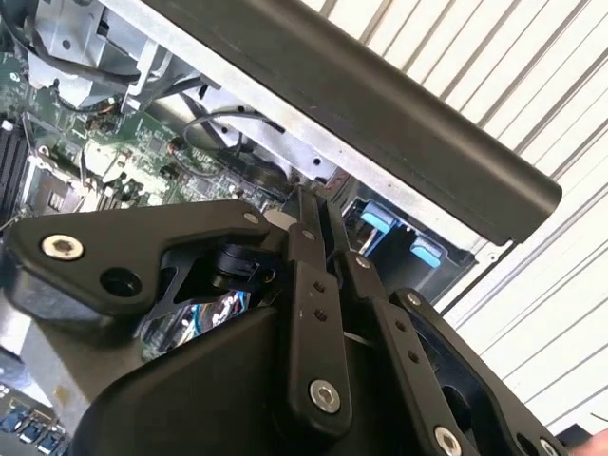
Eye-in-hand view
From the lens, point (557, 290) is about 34.7 centimeters away.
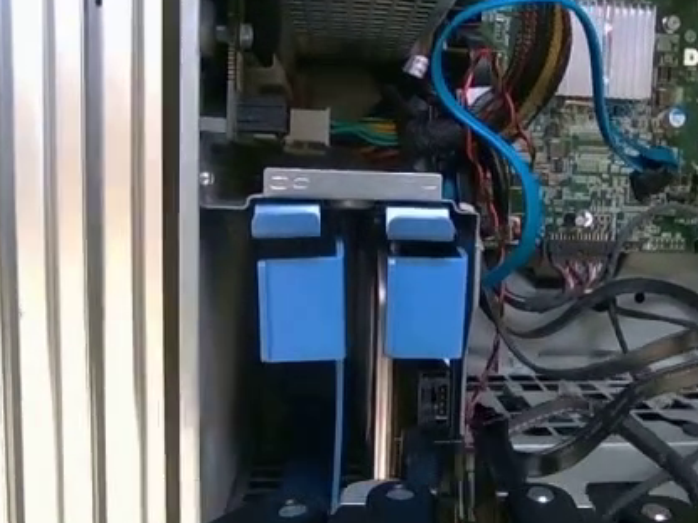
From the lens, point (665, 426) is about 25.2 centimeters away.
